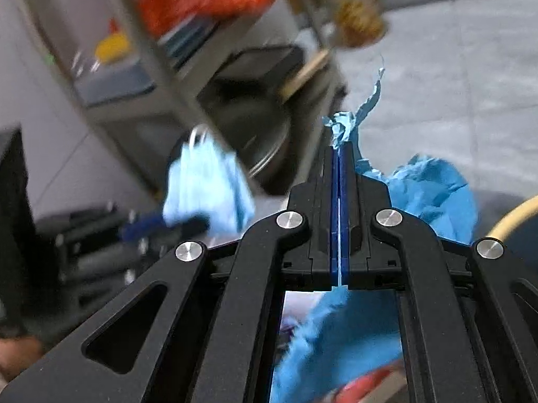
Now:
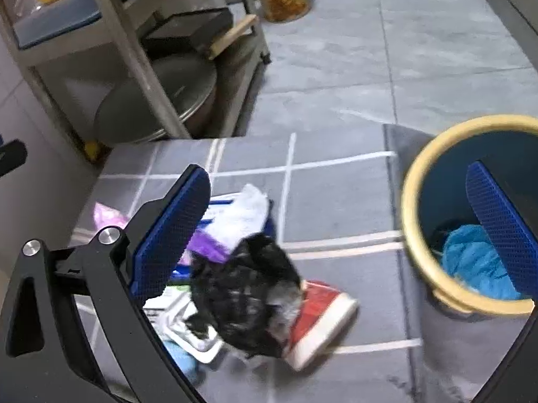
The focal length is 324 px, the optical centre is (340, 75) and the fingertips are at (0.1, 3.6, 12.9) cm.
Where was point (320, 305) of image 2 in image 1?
[373, 382]
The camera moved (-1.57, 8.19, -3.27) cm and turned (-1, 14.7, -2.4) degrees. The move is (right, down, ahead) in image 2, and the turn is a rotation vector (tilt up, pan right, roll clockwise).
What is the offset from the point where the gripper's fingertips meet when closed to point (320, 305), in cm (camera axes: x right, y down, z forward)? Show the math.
Same point in image 1: (373, 382)
Lens distortion: too large to triangulate
Depth ≈ 24.4 cm
Right of the camera ≈ -1.8 cm
Down from the camera ≈ 21.2 cm
Offset = (right, down, depth) - fingertips = (-1.8, 21.2, 24.4) - (0.1, 3.6, 12.9) = (-1.9, 17.6, 11.5) cm
If I closed now, would that point be between the fingertips? no
